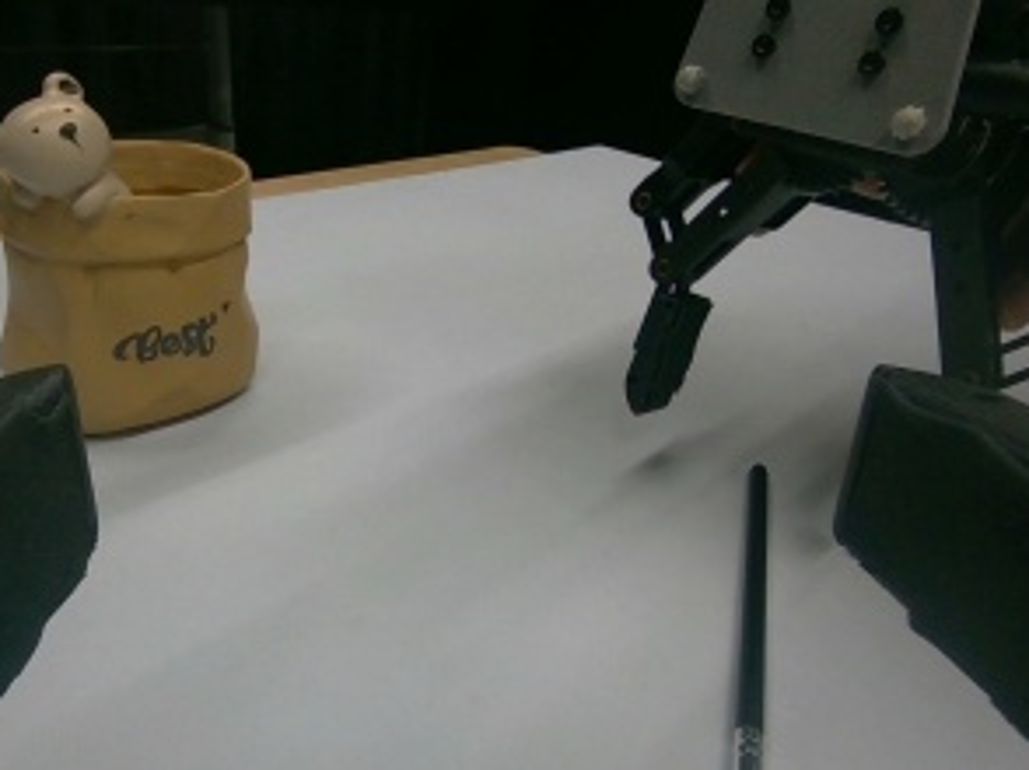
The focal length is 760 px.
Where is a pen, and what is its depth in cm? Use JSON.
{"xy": [757, 516], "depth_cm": 22.9}
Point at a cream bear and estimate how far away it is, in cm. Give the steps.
Pixel: (47, 148)
Edge pixels: (16, 187), (104, 123)
Size in the image = √((104 - 16)² + (187 - 123)²) = 109 px
Actual size ≈ 2.8 cm
Depth = focal length · actual size / size in the image = 760 · 2.8 / 109 = 19.5 cm
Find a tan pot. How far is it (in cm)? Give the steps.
Pixel: (127, 302)
Edge pixels: (12, 291), (243, 282)
Size in the image = √((243 - 12)² + (291 - 282)²) = 231 px
Actual size ≈ 6.9 cm
Depth = focal length · actual size / size in the image = 760 · 6.9 / 231 = 22.7 cm
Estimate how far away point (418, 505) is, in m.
0.230
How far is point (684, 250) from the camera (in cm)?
22.9
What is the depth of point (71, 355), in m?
0.228
